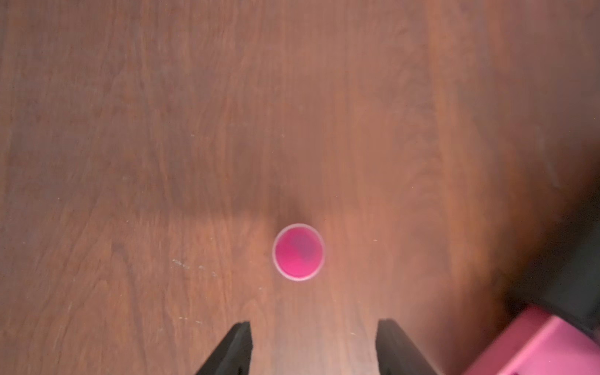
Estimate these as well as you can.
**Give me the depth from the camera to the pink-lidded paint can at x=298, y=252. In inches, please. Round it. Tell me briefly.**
I'd say 6 in.

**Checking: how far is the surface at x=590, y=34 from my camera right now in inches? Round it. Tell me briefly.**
Estimated at 9 in.

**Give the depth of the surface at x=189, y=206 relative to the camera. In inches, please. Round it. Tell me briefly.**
I'd say 8 in.

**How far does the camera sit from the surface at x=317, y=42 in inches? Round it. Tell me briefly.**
Its depth is about 9 in.

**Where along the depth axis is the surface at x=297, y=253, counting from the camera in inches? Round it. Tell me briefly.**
Estimated at 6 in.

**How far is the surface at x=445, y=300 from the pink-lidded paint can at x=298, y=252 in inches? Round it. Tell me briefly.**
It's about 5 in.

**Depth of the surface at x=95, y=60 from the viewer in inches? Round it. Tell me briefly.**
Depth: 8 in.

